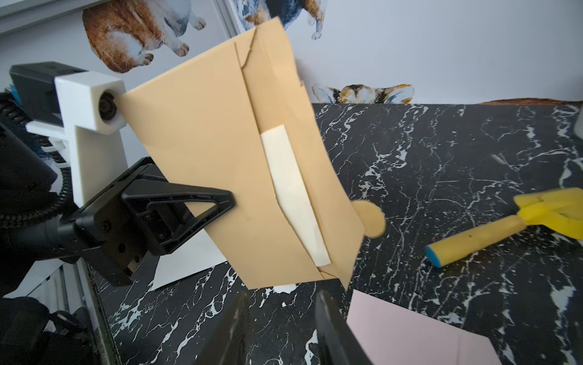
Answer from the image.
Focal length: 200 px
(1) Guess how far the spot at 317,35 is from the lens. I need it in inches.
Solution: 21.3 inches
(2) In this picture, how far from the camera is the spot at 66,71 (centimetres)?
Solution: 12.2 centimetres
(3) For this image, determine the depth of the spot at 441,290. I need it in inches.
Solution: 9.2 inches
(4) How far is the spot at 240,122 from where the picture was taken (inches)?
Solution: 5.4 inches
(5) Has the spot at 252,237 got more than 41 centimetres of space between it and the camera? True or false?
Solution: False
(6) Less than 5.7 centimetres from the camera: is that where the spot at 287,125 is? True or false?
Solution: False
